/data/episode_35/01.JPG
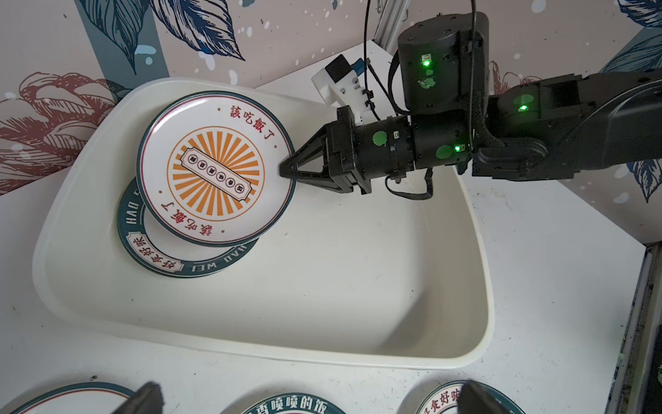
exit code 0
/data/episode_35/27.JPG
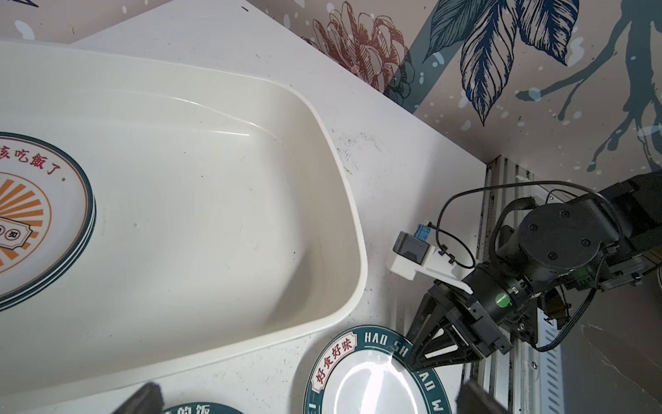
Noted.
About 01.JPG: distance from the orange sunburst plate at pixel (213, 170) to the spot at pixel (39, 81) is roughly 21.9 cm
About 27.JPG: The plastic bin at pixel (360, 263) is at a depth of 31.8 cm.
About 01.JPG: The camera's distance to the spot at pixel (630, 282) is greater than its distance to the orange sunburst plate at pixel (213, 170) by 17.5 cm.
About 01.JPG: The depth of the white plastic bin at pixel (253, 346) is 25.0 cm.
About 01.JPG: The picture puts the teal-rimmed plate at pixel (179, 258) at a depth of 34.7 cm.
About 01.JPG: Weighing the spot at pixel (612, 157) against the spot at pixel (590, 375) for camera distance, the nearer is the spot at pixel (612, 157).
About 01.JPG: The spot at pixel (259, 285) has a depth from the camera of 37.0 cm.
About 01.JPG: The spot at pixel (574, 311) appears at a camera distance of 48.2 cm.
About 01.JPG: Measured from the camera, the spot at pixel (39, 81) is 33.4 cm away.
